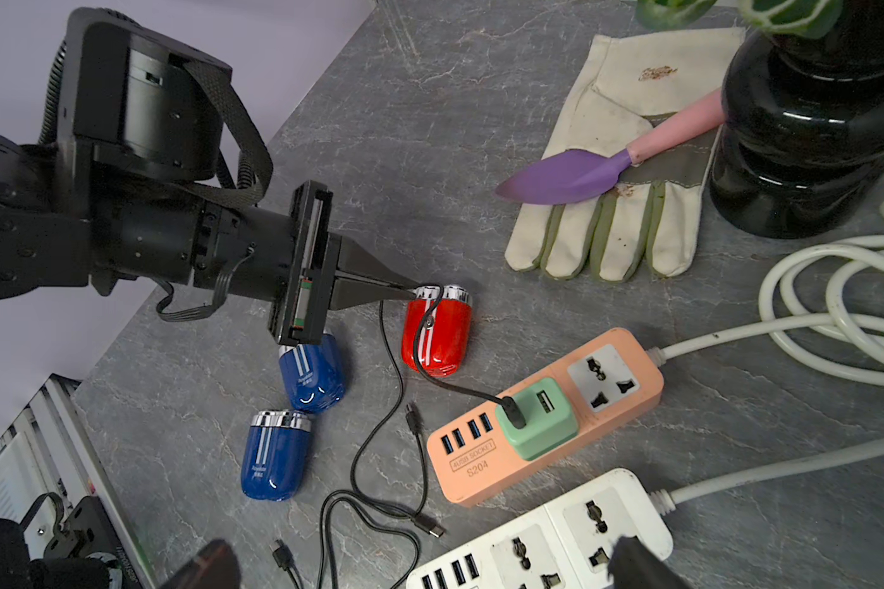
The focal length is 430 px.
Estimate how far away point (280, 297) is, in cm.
25.4
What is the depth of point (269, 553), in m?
0.36
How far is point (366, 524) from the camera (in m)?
0.33
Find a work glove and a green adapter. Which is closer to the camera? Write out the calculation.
Work glove: pixel (649, 74), depth: about 39.2 cm
Green adapter: pixel (552, 424), depth: about 23.7 cm
Compare the depths: 23.7 < 39.2
Closer: green adapter
